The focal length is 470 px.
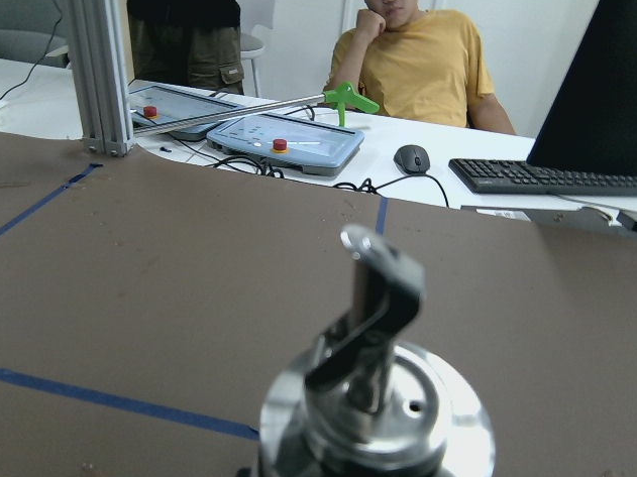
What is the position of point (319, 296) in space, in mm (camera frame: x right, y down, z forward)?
(1, 58, 462)

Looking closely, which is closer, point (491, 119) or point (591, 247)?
point (591, 247)

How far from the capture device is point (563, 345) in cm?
44.1

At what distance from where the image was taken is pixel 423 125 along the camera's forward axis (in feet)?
4.125

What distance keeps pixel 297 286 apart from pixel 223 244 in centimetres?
10.7

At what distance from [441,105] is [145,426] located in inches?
52.41

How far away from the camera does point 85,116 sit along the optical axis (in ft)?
2.097

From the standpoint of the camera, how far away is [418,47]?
1.454 metres

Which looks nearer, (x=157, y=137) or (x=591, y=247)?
(x=591, y=247)

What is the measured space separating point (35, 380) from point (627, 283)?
1.978 feet

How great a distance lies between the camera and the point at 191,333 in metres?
0.404

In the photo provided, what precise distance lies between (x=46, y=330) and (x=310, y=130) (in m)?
0.769

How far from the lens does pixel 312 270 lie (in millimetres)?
498

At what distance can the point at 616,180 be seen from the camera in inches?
39.78

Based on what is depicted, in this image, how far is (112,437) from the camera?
316mm

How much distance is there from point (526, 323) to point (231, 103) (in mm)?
919

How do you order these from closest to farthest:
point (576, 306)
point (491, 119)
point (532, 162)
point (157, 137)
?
1. point (576, 306)
2. point (532, 162)
3. point (157, 137)
4. point (491, 119)

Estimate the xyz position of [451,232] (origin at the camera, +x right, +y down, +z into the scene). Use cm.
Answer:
(17.0, -0.8, 59.5)

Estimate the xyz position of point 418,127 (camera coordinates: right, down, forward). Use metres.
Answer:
(0.266, -0.296, 1.241)

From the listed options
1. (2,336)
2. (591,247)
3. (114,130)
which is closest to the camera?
(2,336)

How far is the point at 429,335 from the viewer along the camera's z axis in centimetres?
43.2

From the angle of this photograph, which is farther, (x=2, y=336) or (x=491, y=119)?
(x=491, y=119)

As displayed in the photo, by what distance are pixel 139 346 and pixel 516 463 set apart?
0.301m
